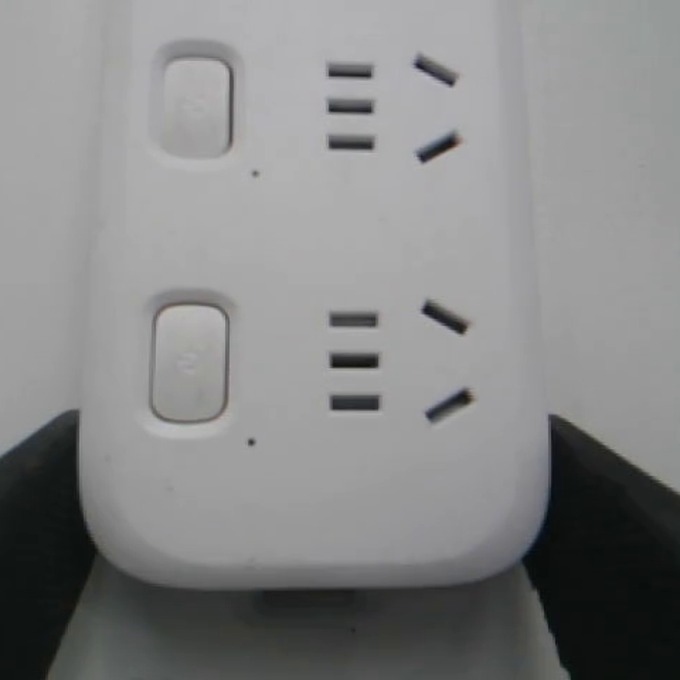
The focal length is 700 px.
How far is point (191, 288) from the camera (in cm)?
9.7
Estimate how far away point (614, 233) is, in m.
0.141
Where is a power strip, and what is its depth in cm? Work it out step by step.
Position in the image: (315, 411)
Opposite edges: (91, 293), (534, 293)
Size in the image = 534 - 91 = 443 px
Actual size ≈ 6.4 cm
Distance from the camera = focal length × actual size / size in the image = 700 × 6.4 / 443 = 10.1 cm
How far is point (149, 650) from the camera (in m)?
0.117
